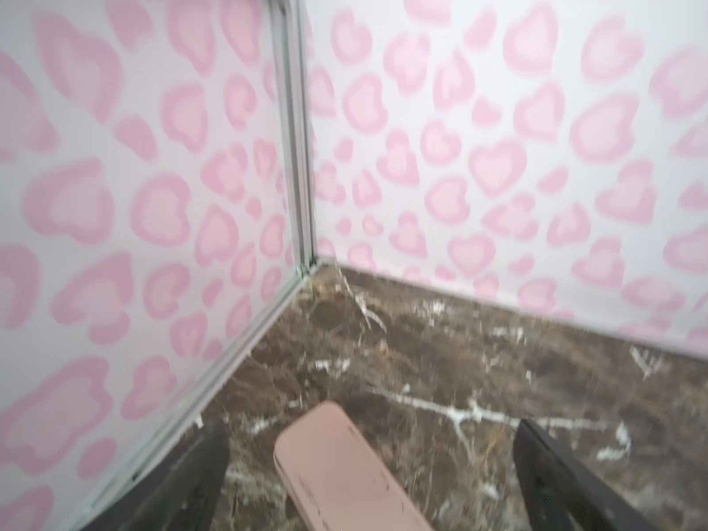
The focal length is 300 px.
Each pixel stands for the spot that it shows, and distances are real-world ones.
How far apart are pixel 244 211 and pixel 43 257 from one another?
8.52 inches

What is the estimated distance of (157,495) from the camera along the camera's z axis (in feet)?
0.221

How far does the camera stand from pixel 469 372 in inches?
14.12

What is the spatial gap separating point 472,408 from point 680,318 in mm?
353

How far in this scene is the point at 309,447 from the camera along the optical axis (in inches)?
10.34

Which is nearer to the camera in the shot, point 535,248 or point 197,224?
point 197,224

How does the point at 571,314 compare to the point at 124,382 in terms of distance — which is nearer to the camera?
the point at 124,382

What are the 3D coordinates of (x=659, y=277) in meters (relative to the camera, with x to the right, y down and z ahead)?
(0.421, 0.016, 0.388)

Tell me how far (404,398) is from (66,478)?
1.058 ft

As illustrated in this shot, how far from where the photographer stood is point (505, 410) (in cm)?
32.0

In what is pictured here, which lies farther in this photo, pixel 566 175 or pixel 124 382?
pixel 566 175

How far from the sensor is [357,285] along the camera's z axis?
492 millimetres

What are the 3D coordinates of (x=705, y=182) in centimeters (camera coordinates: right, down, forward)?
(40.9, -9.0, 32.7)

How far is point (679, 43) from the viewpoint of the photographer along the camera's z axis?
0.942 ft

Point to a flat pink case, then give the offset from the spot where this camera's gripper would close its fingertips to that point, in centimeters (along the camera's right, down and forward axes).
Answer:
(344, 470), offset (-1.1, 10.9, 15.5)

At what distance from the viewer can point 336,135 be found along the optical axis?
46.2 cm

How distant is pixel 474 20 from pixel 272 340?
0.439m

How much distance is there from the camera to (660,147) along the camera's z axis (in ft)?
1.075
